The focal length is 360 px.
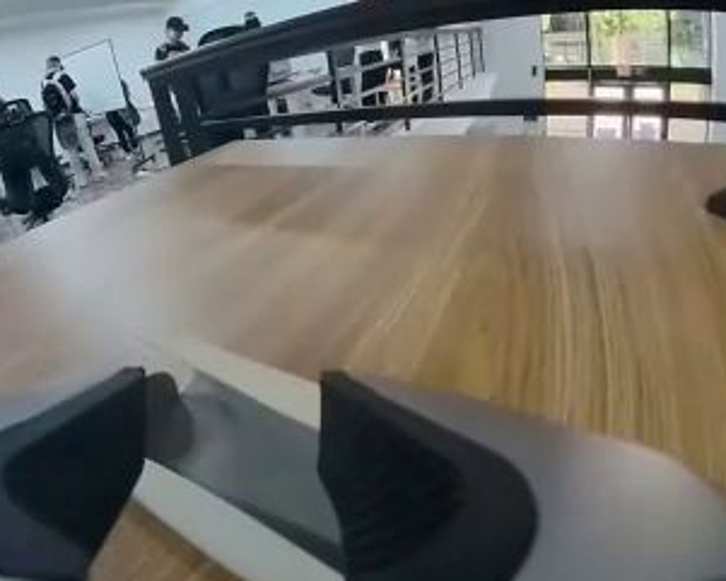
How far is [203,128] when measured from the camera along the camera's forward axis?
3.303 feet

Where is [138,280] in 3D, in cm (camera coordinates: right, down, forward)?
(-20.6, -0.1, 29.9)

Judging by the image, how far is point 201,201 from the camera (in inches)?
18.31

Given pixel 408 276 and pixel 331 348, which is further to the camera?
pixel 408 276

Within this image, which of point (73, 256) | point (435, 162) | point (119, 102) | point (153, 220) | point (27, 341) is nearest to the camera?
point (27, 341)

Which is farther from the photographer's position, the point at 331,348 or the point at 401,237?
the point at 401,237

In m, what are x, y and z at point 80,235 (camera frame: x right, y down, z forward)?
(-0.384, -0.061, 0.397)

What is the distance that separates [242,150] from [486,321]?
641 millimetres

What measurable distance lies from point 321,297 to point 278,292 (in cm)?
3.5

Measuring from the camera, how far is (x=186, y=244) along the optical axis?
35.5cm

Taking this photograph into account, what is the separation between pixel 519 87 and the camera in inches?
271.62

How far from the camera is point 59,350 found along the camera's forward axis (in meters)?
0.22

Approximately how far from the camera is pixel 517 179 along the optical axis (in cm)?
42.7

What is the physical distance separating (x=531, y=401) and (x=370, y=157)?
44.4 centimetres

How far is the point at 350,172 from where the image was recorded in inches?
19.78

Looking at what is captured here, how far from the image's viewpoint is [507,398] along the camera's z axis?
0.20 metres

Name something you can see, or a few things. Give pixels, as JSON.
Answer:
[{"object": "case", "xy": [256, 497]}]

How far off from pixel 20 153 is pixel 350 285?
8.428ft
